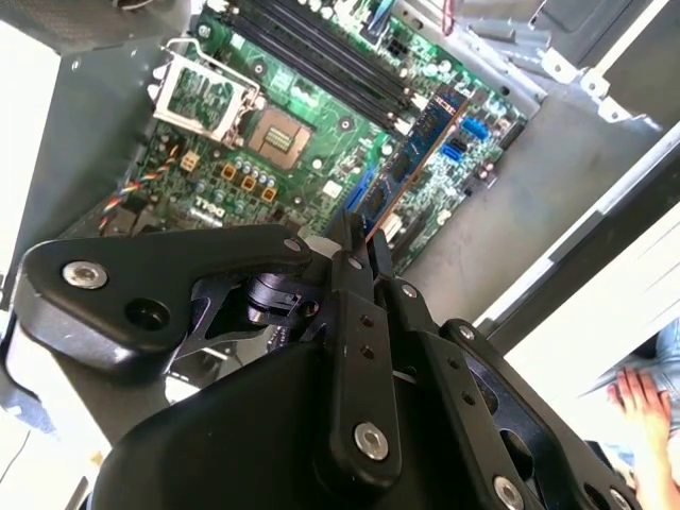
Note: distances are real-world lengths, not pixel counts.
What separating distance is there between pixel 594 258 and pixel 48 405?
226 millimetres

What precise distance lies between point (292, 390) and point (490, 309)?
0.182m

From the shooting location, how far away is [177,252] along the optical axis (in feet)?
0.283

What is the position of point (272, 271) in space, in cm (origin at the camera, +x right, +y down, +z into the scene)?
(-1.6, 0.4, 10.3)

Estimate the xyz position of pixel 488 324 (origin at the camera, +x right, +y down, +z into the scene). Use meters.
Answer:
(0.083, 0.039, 0.233)

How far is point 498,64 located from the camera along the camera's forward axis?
31.1 centimetres

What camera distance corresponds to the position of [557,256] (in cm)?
21.2

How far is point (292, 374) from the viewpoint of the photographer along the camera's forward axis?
3.08 inches

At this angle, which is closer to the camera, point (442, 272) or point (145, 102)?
point (145, 102)

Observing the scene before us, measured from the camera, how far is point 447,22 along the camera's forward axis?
0.981ft

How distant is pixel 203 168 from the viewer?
0.345 m

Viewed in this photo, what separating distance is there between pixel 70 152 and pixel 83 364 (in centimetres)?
20.6

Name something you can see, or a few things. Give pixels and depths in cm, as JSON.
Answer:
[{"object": "ram", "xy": [409, 160], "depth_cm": 15.1}]

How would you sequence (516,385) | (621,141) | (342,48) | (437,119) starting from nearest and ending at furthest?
1. (516,385)
2. (437,119)
3. (621,141)
4. (342,48)

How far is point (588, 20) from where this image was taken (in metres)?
0.295

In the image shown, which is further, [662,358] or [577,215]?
[662,358]

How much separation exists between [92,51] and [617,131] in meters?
0.282

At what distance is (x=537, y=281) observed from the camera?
0.716ft
